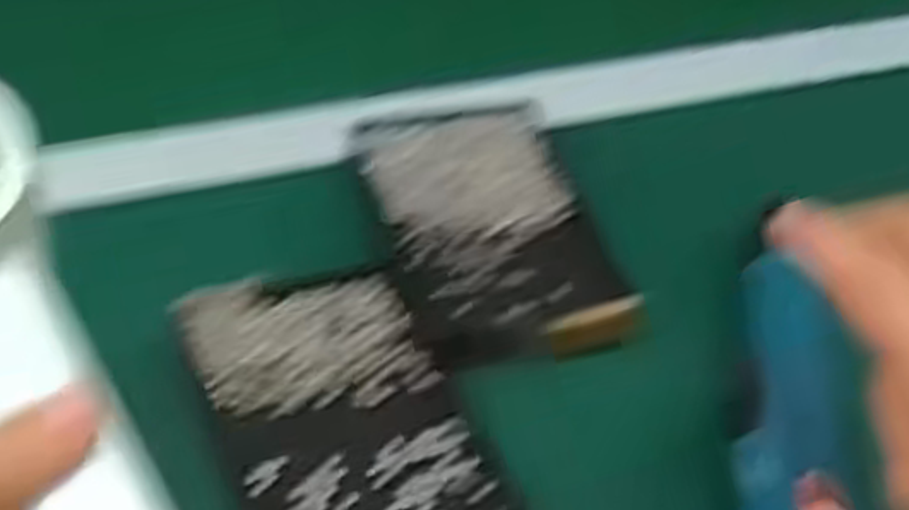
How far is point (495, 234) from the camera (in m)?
0.549
